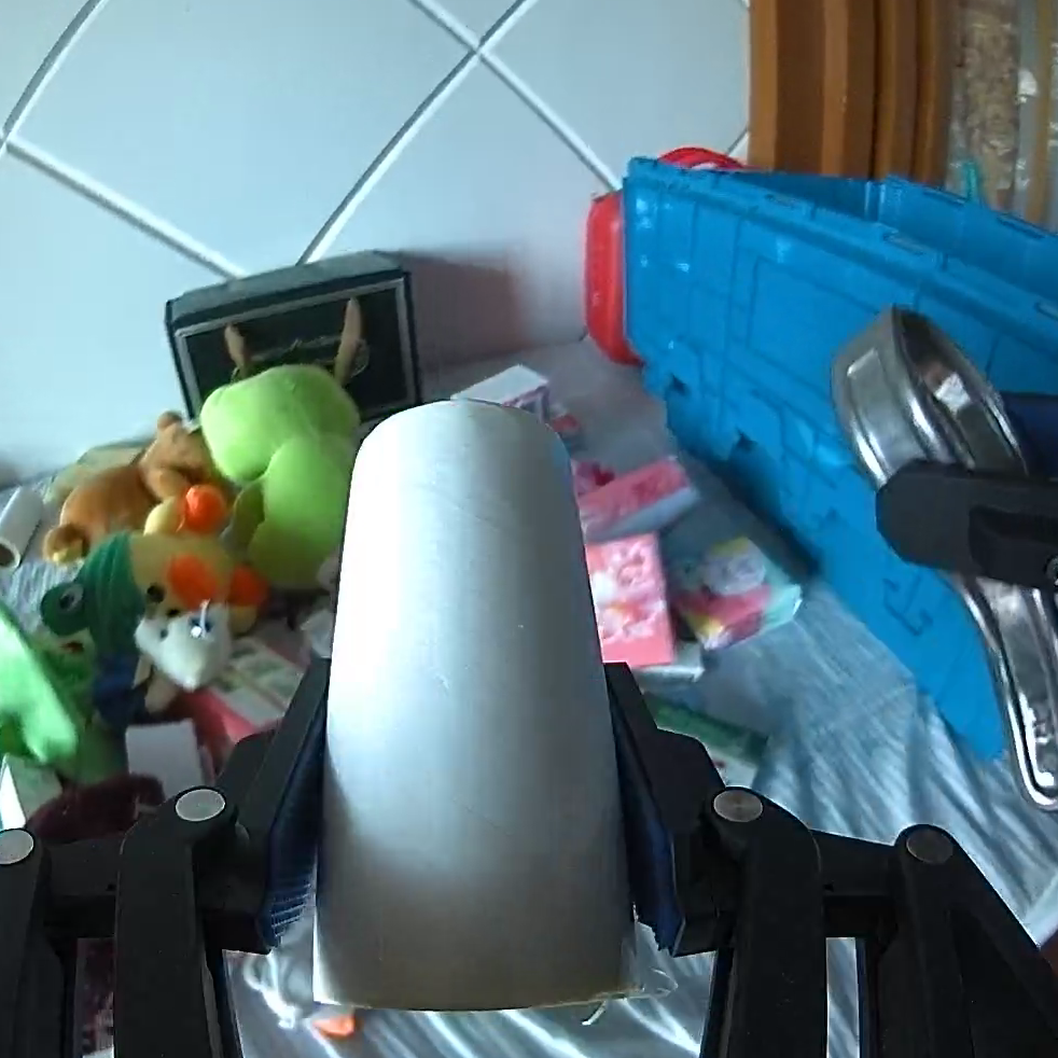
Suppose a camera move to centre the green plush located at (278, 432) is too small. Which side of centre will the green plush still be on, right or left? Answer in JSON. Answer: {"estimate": "left"}
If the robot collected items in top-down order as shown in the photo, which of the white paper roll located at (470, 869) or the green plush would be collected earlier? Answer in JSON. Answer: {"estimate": "the green plush"}
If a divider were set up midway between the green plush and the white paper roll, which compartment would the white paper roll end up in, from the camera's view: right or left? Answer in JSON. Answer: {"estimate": "right"}
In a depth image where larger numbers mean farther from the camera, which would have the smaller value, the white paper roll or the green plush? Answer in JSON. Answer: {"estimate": "the white paper roll"}
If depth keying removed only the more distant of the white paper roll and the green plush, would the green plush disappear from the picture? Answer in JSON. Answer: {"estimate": "yes"}
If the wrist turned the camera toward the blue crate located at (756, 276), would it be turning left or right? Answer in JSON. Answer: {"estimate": "right"}
